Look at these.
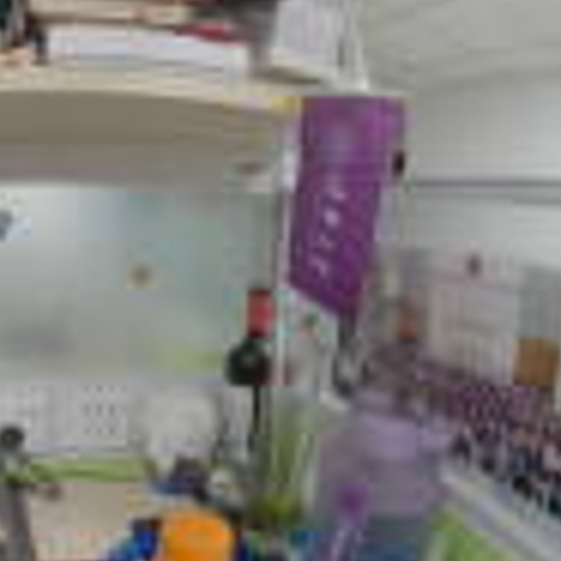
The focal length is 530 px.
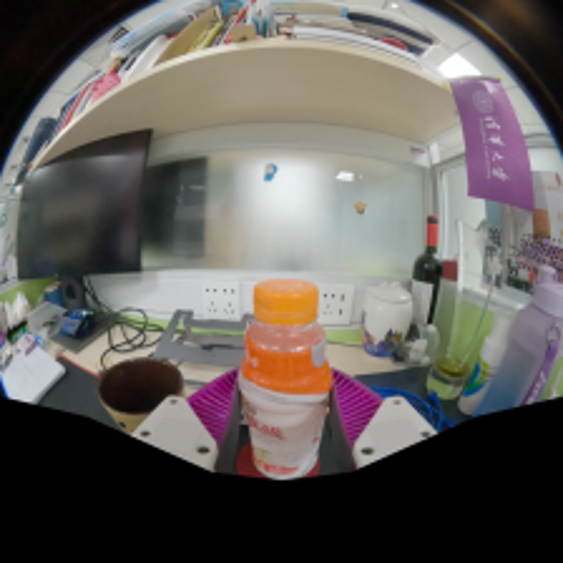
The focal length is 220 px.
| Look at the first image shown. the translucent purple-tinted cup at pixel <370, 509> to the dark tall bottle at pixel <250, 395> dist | 333 millimeters |
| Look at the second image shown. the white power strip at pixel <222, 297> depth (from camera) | 437 millimeters |
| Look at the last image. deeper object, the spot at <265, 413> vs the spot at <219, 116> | the spot at <219, 116> |
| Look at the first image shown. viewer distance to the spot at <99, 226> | 684 millimeters |
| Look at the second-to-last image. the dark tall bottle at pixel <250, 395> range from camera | 696 millimeters |
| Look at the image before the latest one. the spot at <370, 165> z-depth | 432 millimeters |
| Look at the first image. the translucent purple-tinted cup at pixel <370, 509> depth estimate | 386 millimeters |
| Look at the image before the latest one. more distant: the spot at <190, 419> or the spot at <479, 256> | the spot at <190, 419> |
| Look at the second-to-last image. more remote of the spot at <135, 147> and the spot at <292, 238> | the spot at <135, 147> |
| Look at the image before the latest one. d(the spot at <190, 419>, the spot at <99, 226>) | 286 millimeters |
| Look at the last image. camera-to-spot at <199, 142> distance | 387 millimeters |
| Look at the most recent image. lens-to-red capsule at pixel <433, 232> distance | 363 millimeters |
